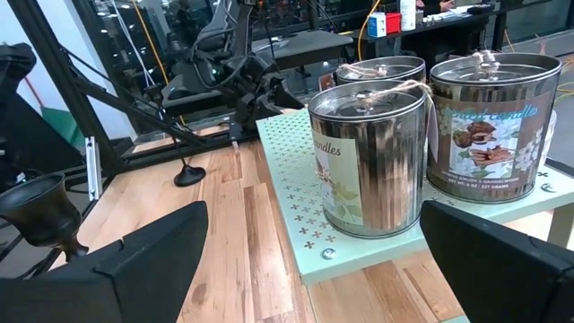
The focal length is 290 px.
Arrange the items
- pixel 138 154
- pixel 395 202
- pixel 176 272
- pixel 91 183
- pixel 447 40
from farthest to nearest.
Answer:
1. pixel 447 40
2. pixel 138 154
3. pixel 91 183
4. pixel 395 202
5. pixel 176 272

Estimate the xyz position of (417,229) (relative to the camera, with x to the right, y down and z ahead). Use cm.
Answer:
(8.8, 4.6, 20.5)

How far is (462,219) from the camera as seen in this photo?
0.087 m

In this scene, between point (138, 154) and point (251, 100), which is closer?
point (251, 100)

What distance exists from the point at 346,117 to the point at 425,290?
24.4 cm

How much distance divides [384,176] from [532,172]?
117 mm

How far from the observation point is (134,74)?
132.73 inches

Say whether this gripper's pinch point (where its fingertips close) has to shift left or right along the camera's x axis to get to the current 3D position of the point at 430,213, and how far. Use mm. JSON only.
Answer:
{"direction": "right", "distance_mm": 38}

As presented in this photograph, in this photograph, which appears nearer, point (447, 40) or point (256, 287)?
point (256, 287)

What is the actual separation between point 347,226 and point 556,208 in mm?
168

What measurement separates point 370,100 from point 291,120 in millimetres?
258

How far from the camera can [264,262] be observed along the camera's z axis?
38.7 cm

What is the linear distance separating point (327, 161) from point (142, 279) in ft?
0.438

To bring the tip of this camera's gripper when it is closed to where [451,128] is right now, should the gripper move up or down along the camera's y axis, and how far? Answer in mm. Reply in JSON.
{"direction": "up", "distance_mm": 43}

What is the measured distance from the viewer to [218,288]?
14.32 inches

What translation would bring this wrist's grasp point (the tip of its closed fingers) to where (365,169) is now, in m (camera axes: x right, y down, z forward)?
(0.033, -0.015, 0.066)

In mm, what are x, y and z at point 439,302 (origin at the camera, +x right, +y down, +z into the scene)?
(150, 142, 295)

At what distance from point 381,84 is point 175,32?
3726 millimetres

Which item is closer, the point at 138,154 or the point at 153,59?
the point at 138,154

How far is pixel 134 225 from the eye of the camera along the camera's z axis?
524 millimetres

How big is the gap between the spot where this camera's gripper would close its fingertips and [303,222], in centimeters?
12.8

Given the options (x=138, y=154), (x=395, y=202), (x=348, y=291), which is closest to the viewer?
(x=395, y=202)

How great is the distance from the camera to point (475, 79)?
0.195m

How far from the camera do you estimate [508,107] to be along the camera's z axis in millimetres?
176

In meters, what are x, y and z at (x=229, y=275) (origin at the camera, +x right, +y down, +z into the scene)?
(-0.083, 0.146, 0.378)

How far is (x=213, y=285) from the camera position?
368 millimetres

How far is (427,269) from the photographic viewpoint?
33.2 cm
